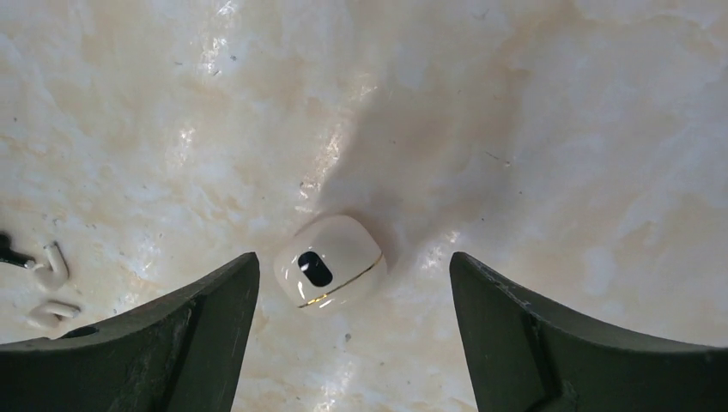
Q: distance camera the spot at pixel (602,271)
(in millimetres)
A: 174 mm
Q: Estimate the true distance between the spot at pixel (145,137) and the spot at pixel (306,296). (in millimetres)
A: 120 mm
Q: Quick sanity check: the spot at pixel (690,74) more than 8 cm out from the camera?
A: Yes
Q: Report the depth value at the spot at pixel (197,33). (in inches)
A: 7 in
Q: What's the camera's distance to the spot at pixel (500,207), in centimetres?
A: 17 cm
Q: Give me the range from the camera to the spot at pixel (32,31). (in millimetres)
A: 186 mm
